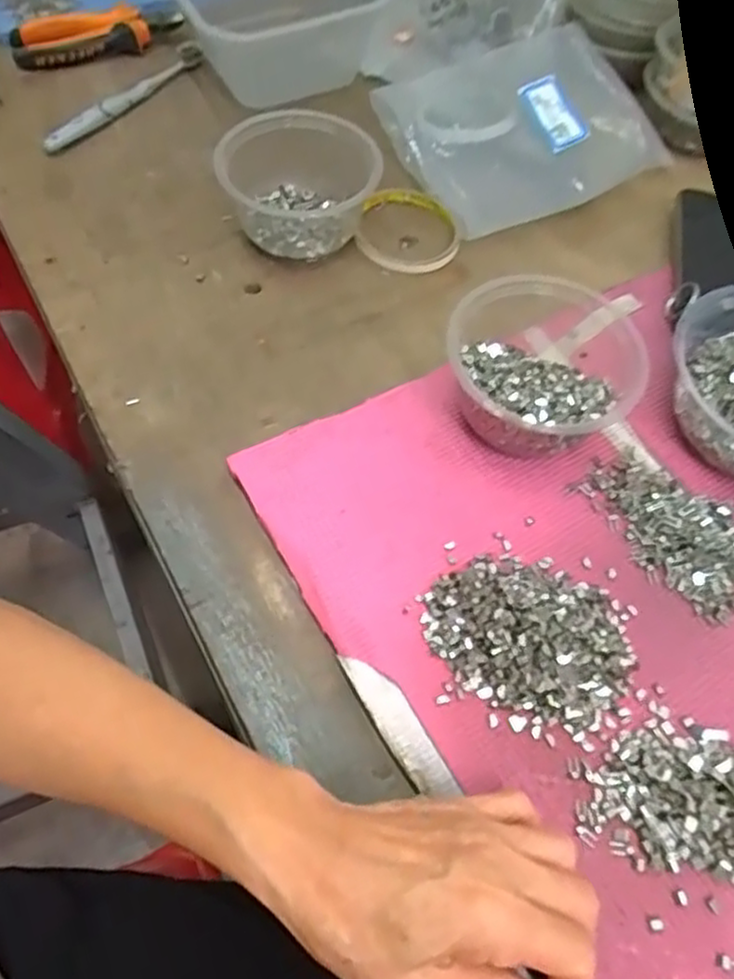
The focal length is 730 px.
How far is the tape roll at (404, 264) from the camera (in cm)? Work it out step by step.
Opposite edges: (355, 236), (460, 237)
Physical size across the view ≈ 8.2 cm
Size in pixels = sqrt((460 - 355)^2 + (237 - 236)^2) = 105 px
Distance = focal length * physical size / size in pixels = 730 * 8.2 / 105 = 57.0 cm
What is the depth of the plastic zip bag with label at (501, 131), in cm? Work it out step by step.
Opposite edges: (408, 172), (632, 95)
Physical size across the view ≈ 19.9 cm
Size in pixels = sqrt((632 - 408)^2 + (172 - 95)^2) = 237 px
Distance = focal length * physical size / size in pixels = 730 * 19.9 / 237 = 61.3 cm
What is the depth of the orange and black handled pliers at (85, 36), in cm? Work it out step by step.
Opposite edges: (9, 47), (183, 21)
Physical size across the view ≈ 15.9 cm
Size in pixels = sqrt((183 - 9)^2 + (47 - 21)^2) = 176 px
Distance = focal length * physical size / size in pixels = 730 * 15.9 / 176 = 65.9 cm
